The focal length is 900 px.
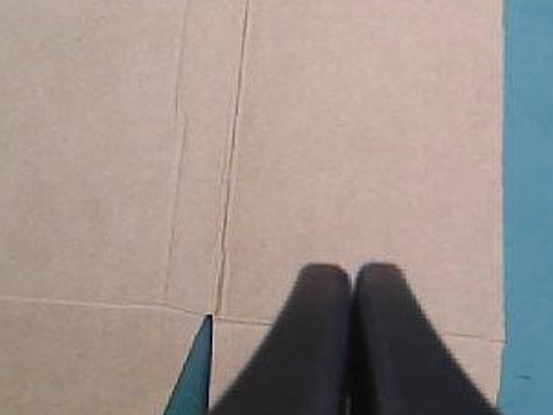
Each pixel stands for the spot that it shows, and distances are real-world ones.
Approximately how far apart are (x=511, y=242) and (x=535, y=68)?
67 millimetres

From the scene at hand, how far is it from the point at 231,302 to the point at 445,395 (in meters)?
0.218

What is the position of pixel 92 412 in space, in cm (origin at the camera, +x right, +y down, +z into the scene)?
(-5.6, 6.2, 29.3)

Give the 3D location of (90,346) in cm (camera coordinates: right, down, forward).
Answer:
(-5.7, 4.2, 29.6)

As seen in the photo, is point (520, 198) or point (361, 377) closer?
point (361, 377)

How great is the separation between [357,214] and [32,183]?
10.8 centimetres

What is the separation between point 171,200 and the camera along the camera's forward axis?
0.307 meters

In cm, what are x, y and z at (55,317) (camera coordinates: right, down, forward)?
(-6.8, 3.3, 29.6)

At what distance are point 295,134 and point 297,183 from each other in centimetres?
1.8

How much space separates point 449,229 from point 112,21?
0.139 meters

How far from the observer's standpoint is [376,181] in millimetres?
317

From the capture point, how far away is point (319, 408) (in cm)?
8.6

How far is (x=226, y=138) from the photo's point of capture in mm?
313

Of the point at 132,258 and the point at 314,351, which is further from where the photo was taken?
the point at 132,258

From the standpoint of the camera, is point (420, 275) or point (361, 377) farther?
point (420, 275)

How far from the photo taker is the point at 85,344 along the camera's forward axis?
0.296 meters

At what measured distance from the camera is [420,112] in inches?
12.76

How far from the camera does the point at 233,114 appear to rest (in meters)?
0.315

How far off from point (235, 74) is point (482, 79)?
0.302ft

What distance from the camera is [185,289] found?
0.992 ft

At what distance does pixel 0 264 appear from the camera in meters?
0.296
